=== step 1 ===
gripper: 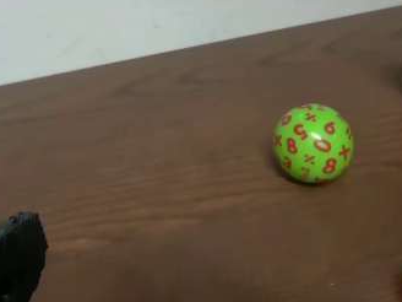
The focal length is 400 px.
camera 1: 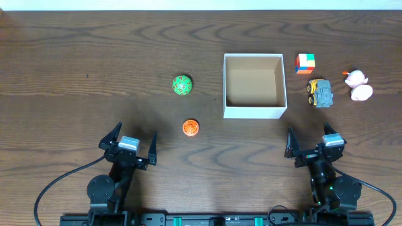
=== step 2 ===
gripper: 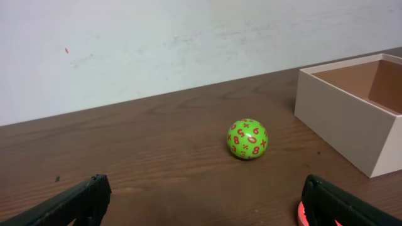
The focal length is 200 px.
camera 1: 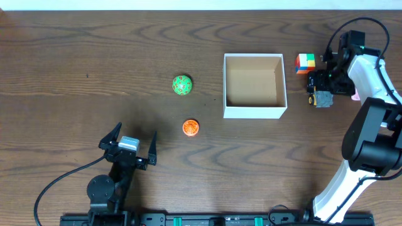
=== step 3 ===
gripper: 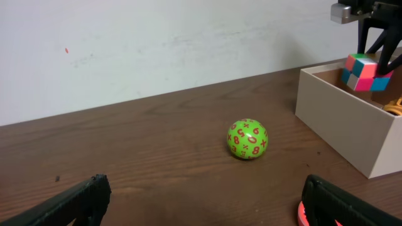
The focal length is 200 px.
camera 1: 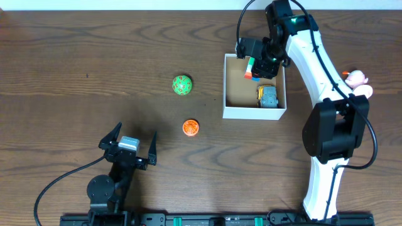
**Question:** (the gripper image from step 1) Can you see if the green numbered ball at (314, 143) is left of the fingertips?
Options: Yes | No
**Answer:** No

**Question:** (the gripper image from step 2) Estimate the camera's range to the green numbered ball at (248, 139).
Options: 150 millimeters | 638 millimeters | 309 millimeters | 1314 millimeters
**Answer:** 309 millimeters

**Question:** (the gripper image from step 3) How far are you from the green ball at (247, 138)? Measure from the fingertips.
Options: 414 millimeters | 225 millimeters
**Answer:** 225 millimeters

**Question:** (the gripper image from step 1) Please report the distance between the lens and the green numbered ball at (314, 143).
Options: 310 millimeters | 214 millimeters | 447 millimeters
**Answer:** 310 millimeters

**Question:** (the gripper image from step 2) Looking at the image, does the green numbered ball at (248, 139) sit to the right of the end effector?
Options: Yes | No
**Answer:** Yes

